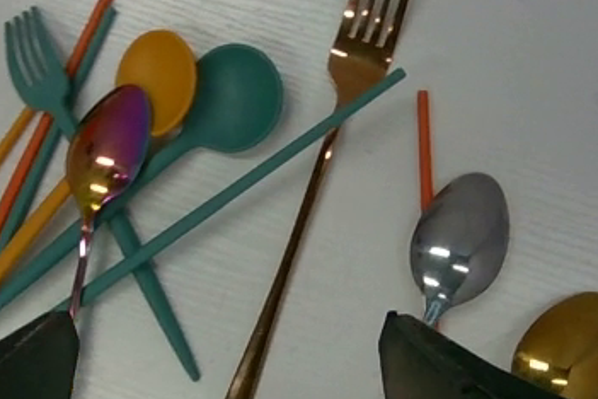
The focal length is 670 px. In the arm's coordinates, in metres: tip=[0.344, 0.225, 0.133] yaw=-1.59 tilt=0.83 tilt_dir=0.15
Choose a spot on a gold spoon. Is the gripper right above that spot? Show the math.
Gold spoon: pixel (568, 345)
Where the gripper would land: (286, 272)
Error right in the image ≈ 0.105 m
Error up in the image ≈ -0.025 m
Image right, in the arm's axes = (cos(yaw), sin(yaw)) = (cos(-1.59), sin(-1.59)) = (-0.019, -1.000)
Image up, in the arm's axes = (-sin(yaw), cos(yaw)) = (1.000, -0.019)
Move = error right · image right + error up · image up = 0.105 · (-0.019, -1.000) + (-0.025) · (1.000, -0.019) = (-0.027, -0.105) m
Target = tip + move = (0.344, 0.225) + (-0.027, -0.105) = (0.317, 0.120) m
Length of the move = √((-0.027)² + (-0.105)²) = 0.108 m
Lined up (within 0.02 m)? 0.108 ≥ 0.02, so no
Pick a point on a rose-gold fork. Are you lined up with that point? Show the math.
Rose-gold fork: pixel (300, 231)
Where the gripper would land: (286, 272)
Error right in the image ≈ 0.006 m
Error up in the image ≈ 0.017 m
Image right, in the arm's axes = (cos(yaw), sin(yaw)) = (cos(-1.59), sin(-1.59)) = (-0.019, -1.000)
Image up, in the arm's axes = (-sin(yaw), cos(yaw)) = (1.000, -0.019)
Move = error right · image right + error up · image up = 0.006 · (-0.019, -1.000) + 0.017 · (1.000, -0.019) = (0.017, -0.006) m
Target = tip + move = (0.344, 0.225) + (0.017, -0.006) = (0.361, 0.219) m
Length of the move = √(0.017² + (-0.006)²) = 0.018 m
Lined up (within 0.02 m)? 0.018 < 0.02, so yes
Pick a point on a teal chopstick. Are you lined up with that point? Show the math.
Teal chopstick: pixel (247, 178)
Where the gripper would land: (286, 272)
Error right in the image ≈ -0.014 m
Error up in the image ≈ 0.039 m
Image right, in the arm's axes = (cos(yaw), sin(yaw)) = (cos(-1.59), sin(-1.59)) = (-0.019, -1.000)
Image up, in the arm's axes = (-sin(yaw), cos(yaw)) = (1.000, -0.019)
Move = error right · image right + error up · image up = -0.014 · (-0.019, -1.000) + 0.039 · (1.000, -0.019) = (0.039, 0.013) m
Target = tip + move = (0.344, 0.225) + (0.039, 0.013) = (0.383, 0.238) m
Length of the move = √(0.039² + 0.013²) = 0.041 m
Lined up (within 0.02 m)? 0.041 ≥ 0.02, so no
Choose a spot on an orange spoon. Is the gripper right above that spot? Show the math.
Orange spoon: pixel (157, 75)
Where the gripper would land: (286, 272)
Error right in the image ≈ -0.052 m
Error up in the image ≈ 0.080 m
Image right, in the arm's axes = (cos(yaw), sin(yaw)) = (cos(-1.59), sin(-1.59)) = (-0.019, -1.000)
Image up, in the arm's axes = (-sin(yaw), cos(yaw)) = (1.000, -0.019)
Move = error right · image right + error up · image up = -0.052 · (-0.019, -1.000) + 0.080 · (1.000, -0.019) = (0.081, 0.050) m
Target = tip + move = (0.344, 0.225) + (0.081, 0.050) = (0.425, 0.275) m
Length of the move = √(0.081² + 0.050²) = 0.095 m
Lined up (within 0.02 m)? 0.095 ≥ 0.02, so no
